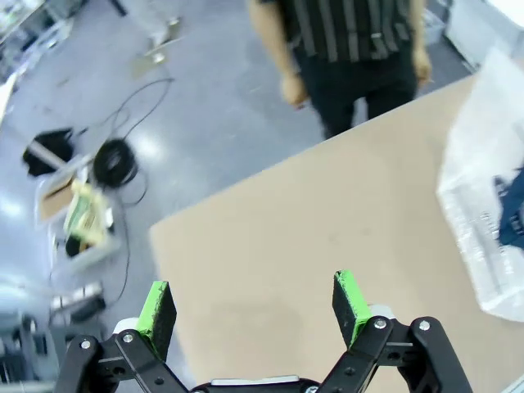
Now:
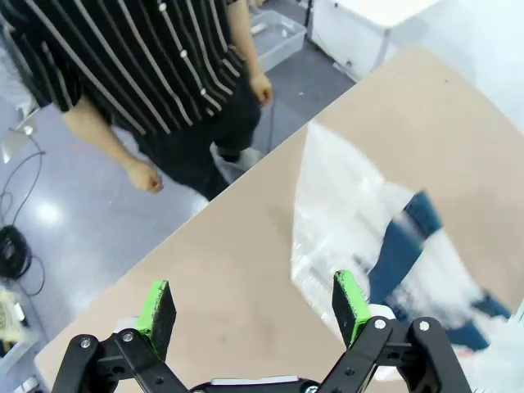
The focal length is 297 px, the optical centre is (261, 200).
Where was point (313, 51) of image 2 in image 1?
[447, 46]
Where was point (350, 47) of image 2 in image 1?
[482, 49]
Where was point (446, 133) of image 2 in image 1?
out of view
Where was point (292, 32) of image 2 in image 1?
[430, 24]
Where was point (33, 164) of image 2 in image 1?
[158, 89]
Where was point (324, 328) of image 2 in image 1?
[455, 249]
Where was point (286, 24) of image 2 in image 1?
[425, 15]
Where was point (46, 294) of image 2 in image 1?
[142, 206]
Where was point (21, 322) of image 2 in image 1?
[107, 228]
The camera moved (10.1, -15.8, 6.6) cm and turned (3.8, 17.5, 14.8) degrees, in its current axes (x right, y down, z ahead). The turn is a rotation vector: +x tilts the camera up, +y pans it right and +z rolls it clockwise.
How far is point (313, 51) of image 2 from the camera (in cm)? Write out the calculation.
In image 1: (447, 46)
Lens distortion: too large to triangulate
Depth by eye ≈ 196.2 cm
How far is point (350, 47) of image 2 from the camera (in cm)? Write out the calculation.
In image 1: (482, 49)
Lens distortion: too large to triangulate
Depth by eye ≈ 170.8 cm
